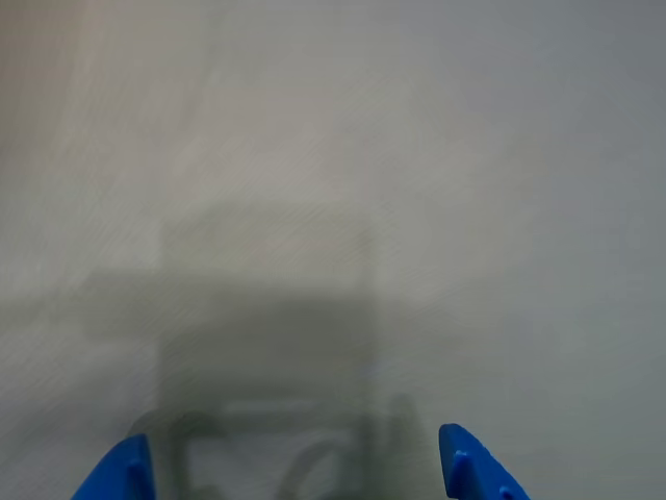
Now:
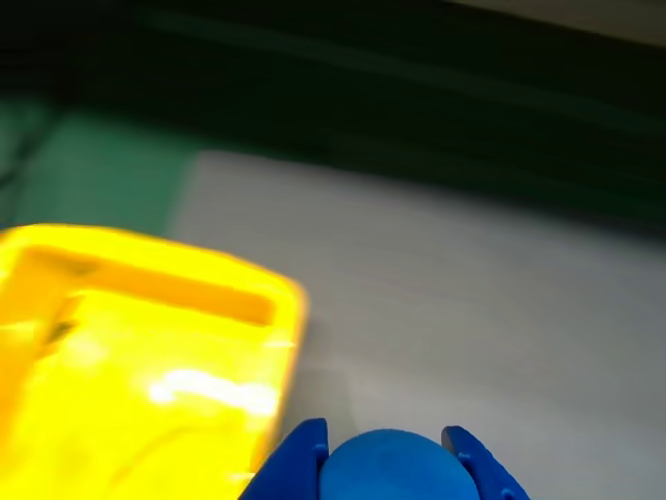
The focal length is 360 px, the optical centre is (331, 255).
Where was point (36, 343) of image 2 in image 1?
out of view
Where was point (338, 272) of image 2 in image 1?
out of view
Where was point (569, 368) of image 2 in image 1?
out of view
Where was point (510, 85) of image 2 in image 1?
out of view
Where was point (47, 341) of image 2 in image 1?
out of view
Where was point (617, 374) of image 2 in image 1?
out of view
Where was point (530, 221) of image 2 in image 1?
out of view
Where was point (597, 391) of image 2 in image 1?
out of view
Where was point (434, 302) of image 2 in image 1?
out of view
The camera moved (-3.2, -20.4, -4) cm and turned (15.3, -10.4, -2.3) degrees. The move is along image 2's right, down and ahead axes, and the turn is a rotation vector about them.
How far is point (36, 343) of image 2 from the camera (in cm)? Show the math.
Same point in image 1: out of view, so can't triangulate
Depth ≈ 17.3 cm
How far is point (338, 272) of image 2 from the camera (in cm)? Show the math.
Same point in image 1: out of view, so can't triangulate
Depth ≈ 21.8 cm
